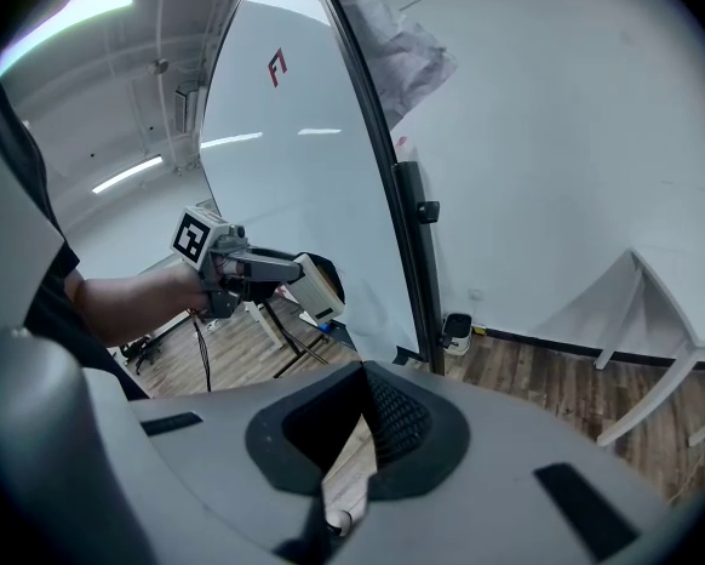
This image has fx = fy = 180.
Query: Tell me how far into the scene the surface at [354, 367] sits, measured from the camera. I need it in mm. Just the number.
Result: 96
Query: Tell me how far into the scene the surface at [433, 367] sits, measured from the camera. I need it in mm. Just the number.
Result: 302
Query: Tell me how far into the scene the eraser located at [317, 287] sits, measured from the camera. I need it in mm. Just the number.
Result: 272
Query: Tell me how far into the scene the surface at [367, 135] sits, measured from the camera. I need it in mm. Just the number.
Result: 175
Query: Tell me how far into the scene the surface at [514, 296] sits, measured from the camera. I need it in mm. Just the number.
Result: 867
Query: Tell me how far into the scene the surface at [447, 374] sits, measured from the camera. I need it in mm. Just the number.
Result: 1011
